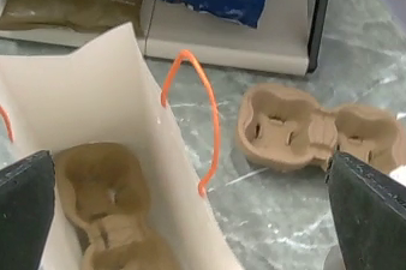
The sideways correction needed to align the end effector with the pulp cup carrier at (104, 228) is 11.1 centimetres to the left.
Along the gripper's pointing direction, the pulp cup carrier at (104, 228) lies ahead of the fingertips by 14.8 centimetres.
